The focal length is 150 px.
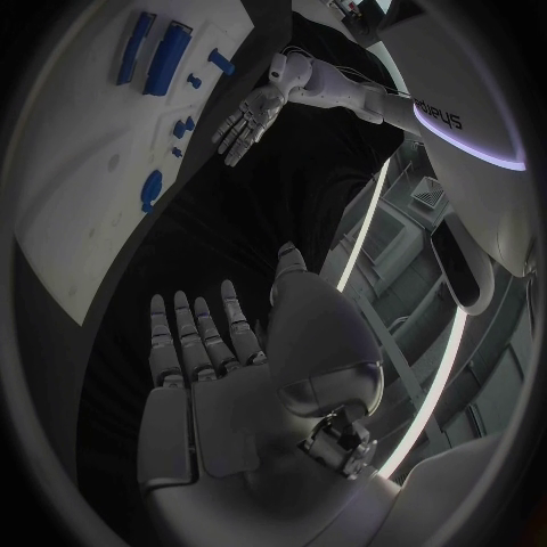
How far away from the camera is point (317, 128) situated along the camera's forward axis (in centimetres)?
93.9

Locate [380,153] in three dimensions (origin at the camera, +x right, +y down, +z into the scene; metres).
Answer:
(1.028, -0.891, 1.045)

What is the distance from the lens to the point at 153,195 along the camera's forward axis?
24.8 centimetres

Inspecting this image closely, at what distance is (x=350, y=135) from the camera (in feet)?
3.489

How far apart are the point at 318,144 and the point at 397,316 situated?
2172 mm

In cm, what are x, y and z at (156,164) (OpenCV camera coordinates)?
(-21.6, -16.6, 22.0)

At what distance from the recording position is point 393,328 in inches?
70.36

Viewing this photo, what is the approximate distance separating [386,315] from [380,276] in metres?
0.515

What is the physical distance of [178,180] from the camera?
16.22 inches

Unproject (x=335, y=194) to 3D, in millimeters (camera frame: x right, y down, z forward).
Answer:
(563, -535, 1176)

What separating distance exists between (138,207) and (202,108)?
0.223m

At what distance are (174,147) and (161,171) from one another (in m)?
0.052

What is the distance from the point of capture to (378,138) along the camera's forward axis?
0.954 metres

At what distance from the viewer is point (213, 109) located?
1.031 feet

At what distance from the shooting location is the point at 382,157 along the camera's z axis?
1.065 meters

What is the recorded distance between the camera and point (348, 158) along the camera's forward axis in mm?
1145

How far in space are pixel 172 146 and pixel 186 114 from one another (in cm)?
6.4
